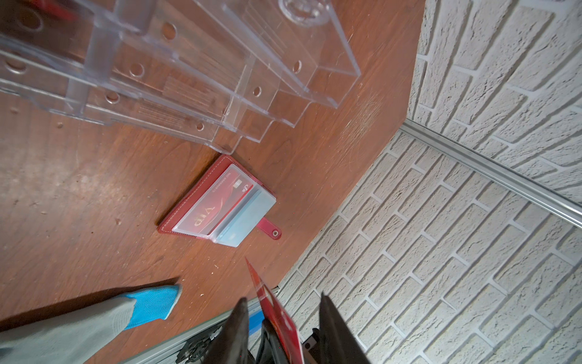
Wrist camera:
Tell me the distance from the viewpoint to point (404, 79). In centimetres, please. Round it.
Approximately 47 cm
what depth is point (74, 166) at
In centimetres, please. Round it.
Approximately 14 cm
How far does the camera sit from point (452, 270) (centimetres)? Round it.
Approximately 60 cm
